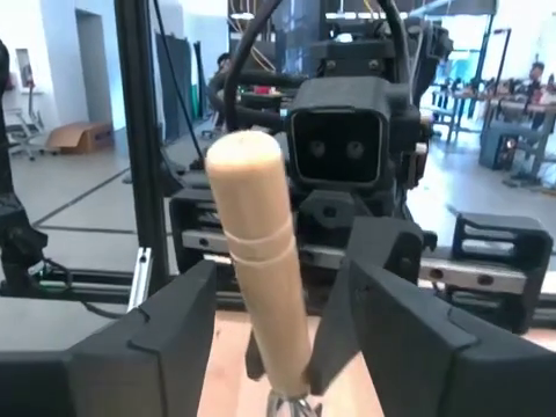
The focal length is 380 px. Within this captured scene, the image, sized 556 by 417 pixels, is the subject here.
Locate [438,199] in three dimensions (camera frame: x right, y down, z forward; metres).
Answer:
(1.574, -0.086, 3.835)

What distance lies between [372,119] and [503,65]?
5.849 metres

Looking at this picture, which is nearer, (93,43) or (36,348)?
(36,348)

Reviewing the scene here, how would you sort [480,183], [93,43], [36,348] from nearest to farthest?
[36,348]
[480,183]
[93,43]

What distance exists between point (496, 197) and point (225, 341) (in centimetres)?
408.0

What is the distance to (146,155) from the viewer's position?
0.515 meters

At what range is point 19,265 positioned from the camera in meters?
0.586

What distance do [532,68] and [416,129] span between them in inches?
223.62

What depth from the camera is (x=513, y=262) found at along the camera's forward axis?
0.181 meters

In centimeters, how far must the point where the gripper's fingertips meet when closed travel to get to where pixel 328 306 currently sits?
3.6

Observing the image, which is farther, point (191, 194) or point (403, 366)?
point (191, 194)

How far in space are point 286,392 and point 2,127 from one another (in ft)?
1.977

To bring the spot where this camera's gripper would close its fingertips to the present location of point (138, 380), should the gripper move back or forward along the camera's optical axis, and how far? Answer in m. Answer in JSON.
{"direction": "back", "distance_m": 0.061}

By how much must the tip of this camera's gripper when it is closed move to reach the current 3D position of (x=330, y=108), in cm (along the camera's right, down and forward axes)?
(2.2, -6.5, 6.7)

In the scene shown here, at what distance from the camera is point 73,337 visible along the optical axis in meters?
1.623

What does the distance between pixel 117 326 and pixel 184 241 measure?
14.8 cm

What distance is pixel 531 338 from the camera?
1.888ft

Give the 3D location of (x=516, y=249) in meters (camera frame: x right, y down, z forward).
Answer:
(0.108, 0.019, 0.179)

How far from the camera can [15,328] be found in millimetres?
1662

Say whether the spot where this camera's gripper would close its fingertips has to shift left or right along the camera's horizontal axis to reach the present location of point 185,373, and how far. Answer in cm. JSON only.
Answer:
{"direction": "left", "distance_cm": 2.0}

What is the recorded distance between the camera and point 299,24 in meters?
1.090

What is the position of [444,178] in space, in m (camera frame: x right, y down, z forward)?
(1.912, -0.342, 4.502)

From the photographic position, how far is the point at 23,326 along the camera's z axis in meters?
1.682

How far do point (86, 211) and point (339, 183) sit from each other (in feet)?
11.125

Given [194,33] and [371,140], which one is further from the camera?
[194,33]

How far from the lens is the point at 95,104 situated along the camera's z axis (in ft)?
18.388

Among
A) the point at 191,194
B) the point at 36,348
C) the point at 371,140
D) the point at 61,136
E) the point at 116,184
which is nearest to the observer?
the point at 371,140
